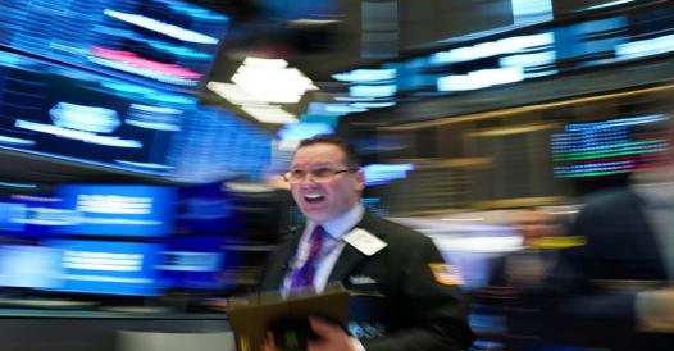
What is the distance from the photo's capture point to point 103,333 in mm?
3419

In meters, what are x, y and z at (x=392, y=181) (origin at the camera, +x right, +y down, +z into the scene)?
(0.71, 0.07, 7.68)

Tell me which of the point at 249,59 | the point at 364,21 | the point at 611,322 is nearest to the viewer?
the point at 611,322

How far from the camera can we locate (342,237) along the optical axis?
1782 mm

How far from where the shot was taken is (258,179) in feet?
17.2

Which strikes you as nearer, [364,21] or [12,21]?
[12,21]

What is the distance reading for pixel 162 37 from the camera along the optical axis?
4.19 metres

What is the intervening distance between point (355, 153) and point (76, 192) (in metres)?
2.99

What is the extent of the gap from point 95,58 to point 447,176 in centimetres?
457

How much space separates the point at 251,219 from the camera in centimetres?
476

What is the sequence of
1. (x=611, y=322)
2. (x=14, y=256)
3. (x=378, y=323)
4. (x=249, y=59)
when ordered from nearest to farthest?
(x=611, y=322)
(x=378, y=323)
(x=14, y=256)
(x=249, y=59)

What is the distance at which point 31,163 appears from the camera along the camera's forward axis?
4195 mm

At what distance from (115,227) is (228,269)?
93 centimetres

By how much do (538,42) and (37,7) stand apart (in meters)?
5.20

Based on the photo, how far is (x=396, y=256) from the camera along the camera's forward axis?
166 centimetres

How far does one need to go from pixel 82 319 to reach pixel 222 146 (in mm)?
2186

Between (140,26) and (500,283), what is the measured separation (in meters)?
2.99

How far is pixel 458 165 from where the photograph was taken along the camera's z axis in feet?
23.9

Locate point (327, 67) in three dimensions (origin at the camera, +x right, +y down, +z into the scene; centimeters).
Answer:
(-13, -140, 783)

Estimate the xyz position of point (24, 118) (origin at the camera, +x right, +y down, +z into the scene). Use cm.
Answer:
(-202, -37, 386)

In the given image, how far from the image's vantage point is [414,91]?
7.70 meters
